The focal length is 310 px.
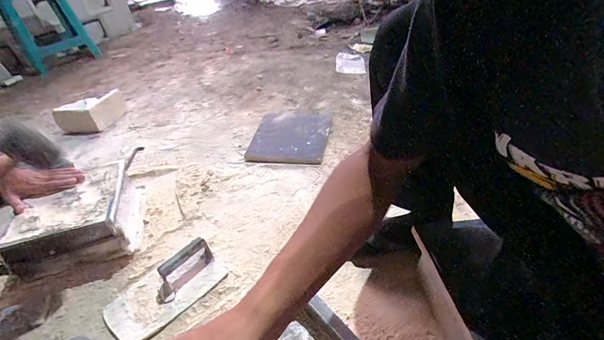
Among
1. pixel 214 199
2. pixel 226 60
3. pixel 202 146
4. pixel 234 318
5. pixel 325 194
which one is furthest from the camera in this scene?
pixel 226 60

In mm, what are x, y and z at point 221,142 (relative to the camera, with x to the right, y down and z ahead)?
(-268, -93, 1047)

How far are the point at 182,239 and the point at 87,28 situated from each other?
1.455 metres

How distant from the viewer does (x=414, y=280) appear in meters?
0.618

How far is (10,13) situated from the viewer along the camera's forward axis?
1527 mm

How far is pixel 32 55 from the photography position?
1443 mm

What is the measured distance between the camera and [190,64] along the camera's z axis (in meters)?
1.593

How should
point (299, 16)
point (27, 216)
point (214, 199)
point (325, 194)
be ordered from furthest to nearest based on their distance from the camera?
1. point (299, 16)
2. point (214, 199)
3. point (27, 216)
4. point (325, 194)

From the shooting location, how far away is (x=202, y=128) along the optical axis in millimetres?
1131

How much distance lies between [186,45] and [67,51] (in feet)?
1.973

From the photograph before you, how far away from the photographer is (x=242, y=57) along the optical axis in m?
1.639

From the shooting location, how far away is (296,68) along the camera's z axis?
1.512 m

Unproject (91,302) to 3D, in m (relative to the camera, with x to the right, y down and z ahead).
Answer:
(-0.434, 0.274, 0.645)

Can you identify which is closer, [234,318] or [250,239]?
[234,318]

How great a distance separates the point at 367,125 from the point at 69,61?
1.559 meters

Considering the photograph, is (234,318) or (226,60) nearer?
(234,318)

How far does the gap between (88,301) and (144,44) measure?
1.704 meters

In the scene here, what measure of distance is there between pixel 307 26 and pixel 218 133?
130.8 centimetres

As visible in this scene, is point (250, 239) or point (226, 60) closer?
point (250, 239)

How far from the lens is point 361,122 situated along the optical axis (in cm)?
110.1

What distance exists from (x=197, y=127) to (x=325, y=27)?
1.236 metres

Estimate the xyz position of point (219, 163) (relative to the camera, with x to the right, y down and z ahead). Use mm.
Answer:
(-257, -20, 971)

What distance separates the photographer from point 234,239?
2.448 feet
